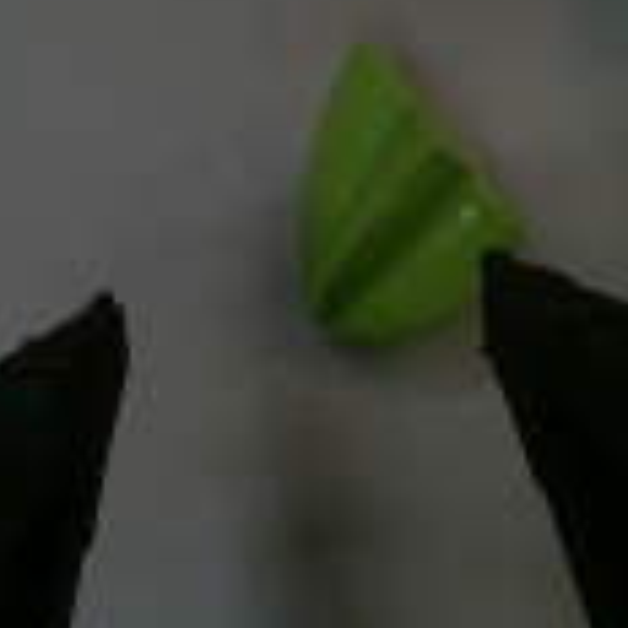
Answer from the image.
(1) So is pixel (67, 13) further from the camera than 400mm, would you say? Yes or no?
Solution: No
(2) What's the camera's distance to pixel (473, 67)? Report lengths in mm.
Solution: 211mm
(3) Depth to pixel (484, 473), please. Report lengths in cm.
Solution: 20.3cm
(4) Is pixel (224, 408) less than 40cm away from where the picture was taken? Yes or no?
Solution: Yes
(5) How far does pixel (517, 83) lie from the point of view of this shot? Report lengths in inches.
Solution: 8.3in
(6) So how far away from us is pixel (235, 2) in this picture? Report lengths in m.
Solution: 0.218m
